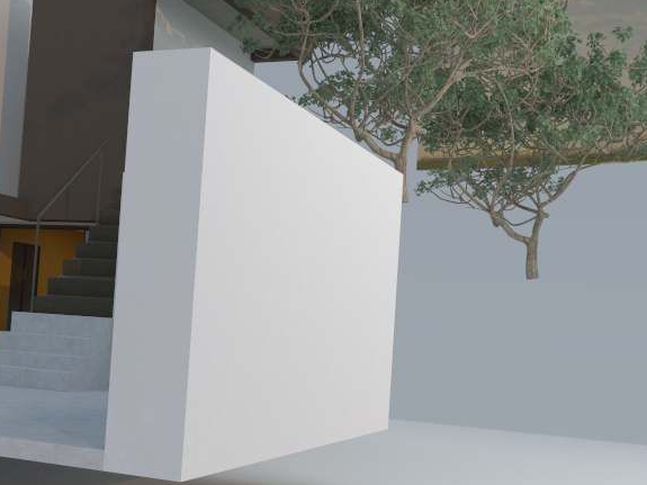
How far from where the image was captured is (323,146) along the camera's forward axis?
7240 mm

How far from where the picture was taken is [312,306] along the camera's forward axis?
7.12 meters

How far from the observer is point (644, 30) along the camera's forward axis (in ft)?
71.8

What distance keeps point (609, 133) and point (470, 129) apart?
2216 millimetres

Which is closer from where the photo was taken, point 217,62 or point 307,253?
point 217,62

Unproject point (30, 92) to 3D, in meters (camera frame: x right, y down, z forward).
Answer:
(-3.95, -2.03, 13.22)

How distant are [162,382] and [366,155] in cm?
350

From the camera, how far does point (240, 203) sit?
5866 mm

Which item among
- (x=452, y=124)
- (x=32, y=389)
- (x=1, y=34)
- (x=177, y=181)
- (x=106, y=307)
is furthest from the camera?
(x=452, y=124)

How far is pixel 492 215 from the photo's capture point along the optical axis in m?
17.4

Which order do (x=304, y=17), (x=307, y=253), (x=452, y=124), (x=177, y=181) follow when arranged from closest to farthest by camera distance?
1. (x=177, y=181)
2. (x=307, y=253)
3. (x=304, y=17)
4. (x=452, y=124)

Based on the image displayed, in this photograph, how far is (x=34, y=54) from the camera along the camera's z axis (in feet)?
43.5

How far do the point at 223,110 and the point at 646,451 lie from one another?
12019mm

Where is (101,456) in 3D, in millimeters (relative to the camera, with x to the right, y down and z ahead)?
(-1229, 1188, 5392)

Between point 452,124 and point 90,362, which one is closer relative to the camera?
point 90,362

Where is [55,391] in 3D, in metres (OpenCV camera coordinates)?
(-2.55, 1.42, 9.25)

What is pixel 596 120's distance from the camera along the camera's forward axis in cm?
1763

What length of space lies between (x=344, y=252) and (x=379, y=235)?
97 cm

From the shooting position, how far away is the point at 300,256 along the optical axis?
687 centimetres

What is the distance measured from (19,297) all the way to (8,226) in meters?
1.35

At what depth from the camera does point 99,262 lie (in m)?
10.9

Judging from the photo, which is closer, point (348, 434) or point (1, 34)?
point (348, 434)

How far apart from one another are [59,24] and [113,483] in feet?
22.8
